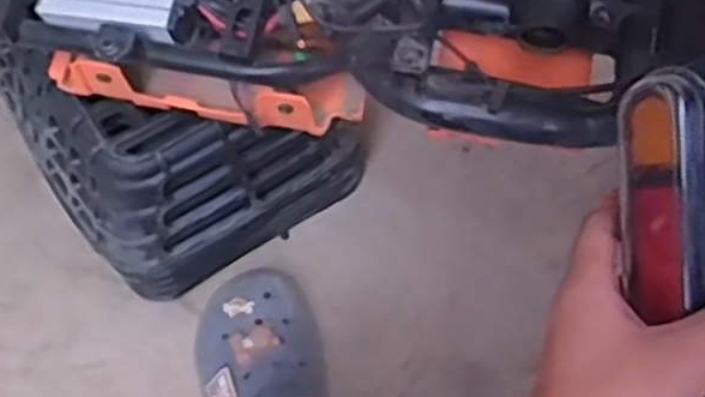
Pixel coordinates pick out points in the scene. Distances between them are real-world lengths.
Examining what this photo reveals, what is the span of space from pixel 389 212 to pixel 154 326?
0.261m

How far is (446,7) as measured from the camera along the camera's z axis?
2.112 ft

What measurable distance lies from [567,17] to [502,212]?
29.9 cm

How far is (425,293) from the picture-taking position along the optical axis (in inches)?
33.90

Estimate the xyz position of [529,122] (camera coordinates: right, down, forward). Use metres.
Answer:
(0.127, -0.054, 0.605)

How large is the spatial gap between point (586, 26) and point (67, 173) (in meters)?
0.435

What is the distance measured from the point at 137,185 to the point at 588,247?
16.74 inches

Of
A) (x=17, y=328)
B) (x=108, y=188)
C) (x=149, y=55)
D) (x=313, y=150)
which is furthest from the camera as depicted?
(x=17, y=328)

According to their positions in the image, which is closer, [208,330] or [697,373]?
[697,373]

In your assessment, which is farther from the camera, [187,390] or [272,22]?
[187,390]

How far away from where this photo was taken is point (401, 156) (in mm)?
910

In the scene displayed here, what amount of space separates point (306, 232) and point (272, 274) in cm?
8.2

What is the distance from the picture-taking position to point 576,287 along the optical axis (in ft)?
1.134

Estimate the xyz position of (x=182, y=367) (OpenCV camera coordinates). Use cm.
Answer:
(-16.4, 16.4, 83.9)

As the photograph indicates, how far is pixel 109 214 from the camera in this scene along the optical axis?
0.708 meters

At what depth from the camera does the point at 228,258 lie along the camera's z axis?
2.705 ft

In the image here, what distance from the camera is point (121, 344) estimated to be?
0.844 metres

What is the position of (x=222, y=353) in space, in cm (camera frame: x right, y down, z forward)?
(-11.8, 14.2, 79.0)

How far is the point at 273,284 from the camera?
81.2 centimetres

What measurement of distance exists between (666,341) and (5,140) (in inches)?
30.50

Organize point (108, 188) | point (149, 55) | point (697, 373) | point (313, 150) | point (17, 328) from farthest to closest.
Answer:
1. point (17, 328)
2. point (313, 150)
3. point (108, 188)
4. point (149, 55)
5. point (697, 373)

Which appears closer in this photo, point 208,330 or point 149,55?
point 149,55

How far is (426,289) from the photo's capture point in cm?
86.1
